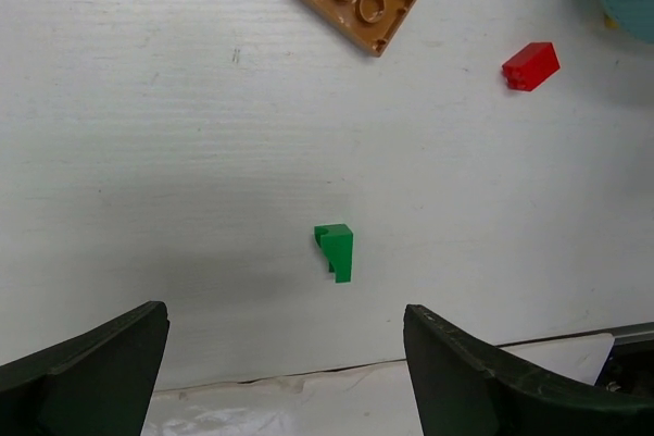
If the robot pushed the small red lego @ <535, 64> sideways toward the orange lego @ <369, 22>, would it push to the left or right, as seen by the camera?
left

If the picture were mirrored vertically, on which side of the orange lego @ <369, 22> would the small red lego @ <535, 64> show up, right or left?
right

